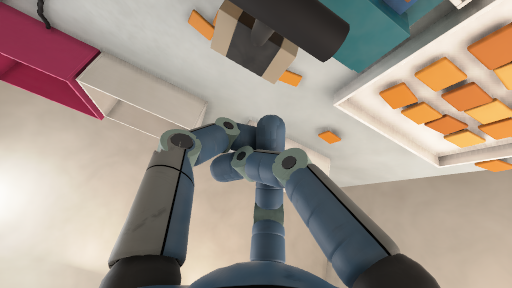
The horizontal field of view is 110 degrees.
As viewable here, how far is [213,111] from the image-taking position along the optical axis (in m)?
1.106

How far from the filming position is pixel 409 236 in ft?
5.988

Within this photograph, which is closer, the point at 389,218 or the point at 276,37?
the point at 276,37

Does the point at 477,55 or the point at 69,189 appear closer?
the point at 477,55

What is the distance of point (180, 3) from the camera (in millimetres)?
580

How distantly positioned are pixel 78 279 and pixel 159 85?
193.2 cm

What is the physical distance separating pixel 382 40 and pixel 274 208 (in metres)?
0.463

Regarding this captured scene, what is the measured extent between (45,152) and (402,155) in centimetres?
293.1

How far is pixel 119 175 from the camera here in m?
1.919

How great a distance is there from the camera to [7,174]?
1602mm

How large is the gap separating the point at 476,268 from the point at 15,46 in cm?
309.0

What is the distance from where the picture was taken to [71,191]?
173.3 cm

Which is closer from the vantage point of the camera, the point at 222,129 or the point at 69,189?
the point at 222,129

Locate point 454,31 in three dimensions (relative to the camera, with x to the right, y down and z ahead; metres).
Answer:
(0.445, -0.252, 0.403)

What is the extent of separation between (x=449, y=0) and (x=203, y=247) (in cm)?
242.1

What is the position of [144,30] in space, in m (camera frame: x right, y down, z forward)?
(-0.442, -0.450, 0.714)

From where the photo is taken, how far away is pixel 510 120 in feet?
1.891

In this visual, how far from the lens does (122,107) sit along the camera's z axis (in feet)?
3.879

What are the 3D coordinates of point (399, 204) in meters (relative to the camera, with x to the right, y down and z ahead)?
(1.617, 0.682, 2.027)

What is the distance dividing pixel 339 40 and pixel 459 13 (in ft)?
1.391

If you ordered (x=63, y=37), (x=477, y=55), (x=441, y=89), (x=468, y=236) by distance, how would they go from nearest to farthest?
1. (x=477, y=55)
2. (x=441, y=89)
3. (x=63, y=37)
4. (x=468, y=236)

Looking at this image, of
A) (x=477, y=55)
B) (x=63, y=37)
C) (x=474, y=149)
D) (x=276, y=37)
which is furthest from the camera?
(x=63, y=37)

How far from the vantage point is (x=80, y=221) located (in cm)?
169.4
